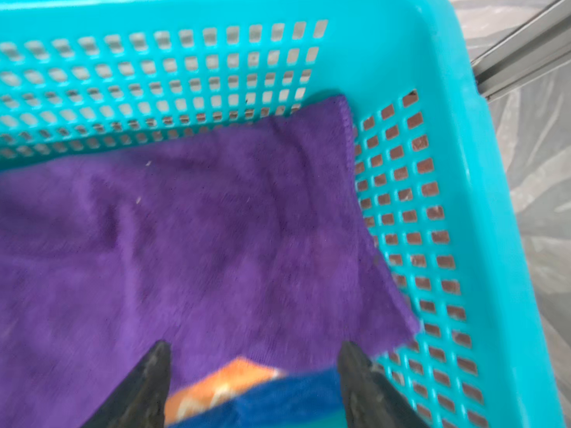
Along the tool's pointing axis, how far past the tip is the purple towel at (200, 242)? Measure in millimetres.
55

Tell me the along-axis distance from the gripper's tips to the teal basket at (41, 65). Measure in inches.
2.8

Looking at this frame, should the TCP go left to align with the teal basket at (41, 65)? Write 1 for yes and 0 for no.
1

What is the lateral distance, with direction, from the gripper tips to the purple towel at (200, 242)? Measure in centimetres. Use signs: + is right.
-2.6

